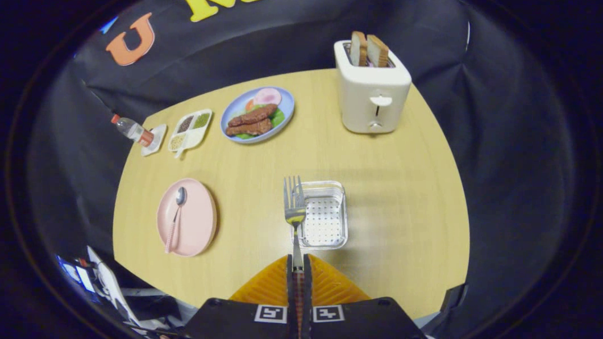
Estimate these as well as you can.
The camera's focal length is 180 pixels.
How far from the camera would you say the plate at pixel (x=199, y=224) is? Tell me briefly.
14.0 inches from the camera.
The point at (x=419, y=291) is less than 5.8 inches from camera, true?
No.
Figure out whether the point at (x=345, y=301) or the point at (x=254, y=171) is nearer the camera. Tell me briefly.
Looks like the point at (x=345, y=301).
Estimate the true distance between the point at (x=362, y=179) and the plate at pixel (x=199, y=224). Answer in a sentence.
I'd say 14.8 inches.
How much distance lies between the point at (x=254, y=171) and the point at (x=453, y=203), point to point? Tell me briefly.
Approximately 17.5 inches.
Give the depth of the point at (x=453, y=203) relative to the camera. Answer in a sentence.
It's about 10.8 inches away.
